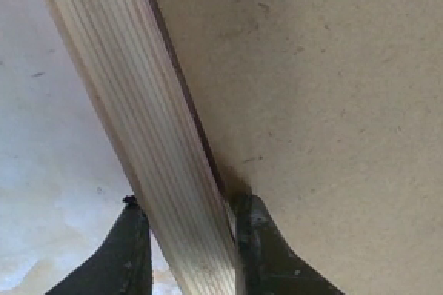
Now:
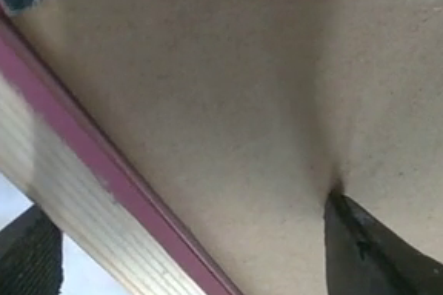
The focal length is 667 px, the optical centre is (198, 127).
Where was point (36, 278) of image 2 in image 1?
on the gripper
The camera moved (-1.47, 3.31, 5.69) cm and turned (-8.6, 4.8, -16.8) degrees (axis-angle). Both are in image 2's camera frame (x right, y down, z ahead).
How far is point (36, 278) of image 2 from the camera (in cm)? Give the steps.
Same point in image 1: it moves with the camera, so can't triangulate
Estimated depth: about 11.3 cm
